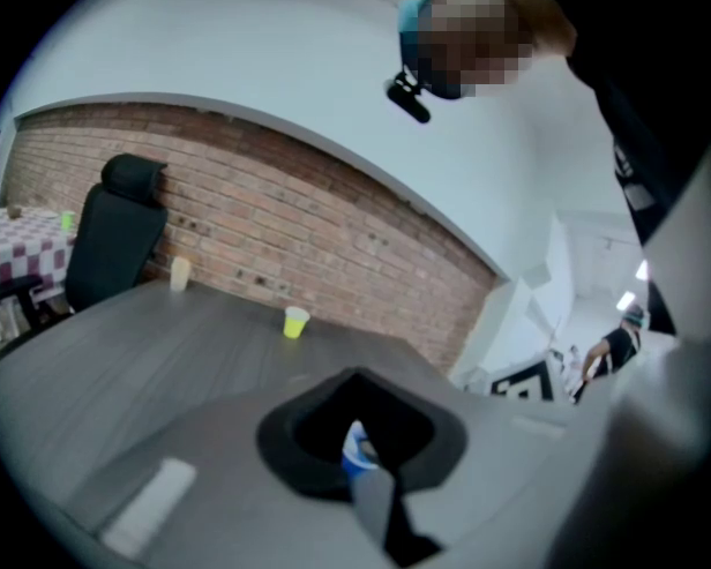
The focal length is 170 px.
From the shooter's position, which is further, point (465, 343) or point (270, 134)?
point (465, 343)

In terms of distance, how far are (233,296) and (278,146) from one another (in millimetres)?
595

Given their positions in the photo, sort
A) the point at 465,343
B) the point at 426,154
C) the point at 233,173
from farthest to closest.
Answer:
1. the point at 465,343
2. the point at 426,154
3. the point at 233,173

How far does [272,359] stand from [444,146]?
39.94 inches

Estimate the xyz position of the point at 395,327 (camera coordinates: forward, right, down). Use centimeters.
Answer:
(89.5, 21.0, 22.6)

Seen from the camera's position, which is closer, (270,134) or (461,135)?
(270,134)

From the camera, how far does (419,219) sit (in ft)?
2.59

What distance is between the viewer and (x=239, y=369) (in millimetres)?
296

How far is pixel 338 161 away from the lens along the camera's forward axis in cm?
60.3

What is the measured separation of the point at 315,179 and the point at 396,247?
1.486ft

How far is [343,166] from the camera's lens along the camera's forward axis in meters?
0.61

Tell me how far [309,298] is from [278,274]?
0.16 m

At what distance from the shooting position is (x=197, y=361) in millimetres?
252

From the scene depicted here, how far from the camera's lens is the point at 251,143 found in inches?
18.85

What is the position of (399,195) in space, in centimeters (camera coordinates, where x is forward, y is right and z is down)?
(72.4, 20.2, -40.2)

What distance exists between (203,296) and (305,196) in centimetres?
50.7

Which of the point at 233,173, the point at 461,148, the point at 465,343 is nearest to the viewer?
the point at 233,173

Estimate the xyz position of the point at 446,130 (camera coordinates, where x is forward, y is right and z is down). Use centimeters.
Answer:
(58.3, 41.5, -69.5)

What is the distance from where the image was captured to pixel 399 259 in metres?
0.80

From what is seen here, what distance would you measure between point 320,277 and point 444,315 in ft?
2.63

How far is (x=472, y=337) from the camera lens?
1.18 m

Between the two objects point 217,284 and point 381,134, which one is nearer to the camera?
point 381,134

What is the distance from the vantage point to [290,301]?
26.73 inches
